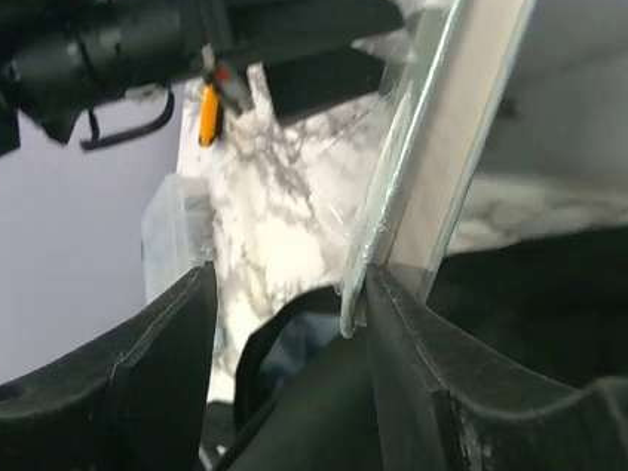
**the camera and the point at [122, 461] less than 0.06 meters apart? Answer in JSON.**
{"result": false}

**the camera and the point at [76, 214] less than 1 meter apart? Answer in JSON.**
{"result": true}

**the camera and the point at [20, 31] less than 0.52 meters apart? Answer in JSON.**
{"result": true}

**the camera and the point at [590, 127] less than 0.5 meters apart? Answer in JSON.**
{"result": true}

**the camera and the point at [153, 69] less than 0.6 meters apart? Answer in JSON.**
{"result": true}

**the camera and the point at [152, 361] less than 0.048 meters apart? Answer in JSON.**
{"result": false}

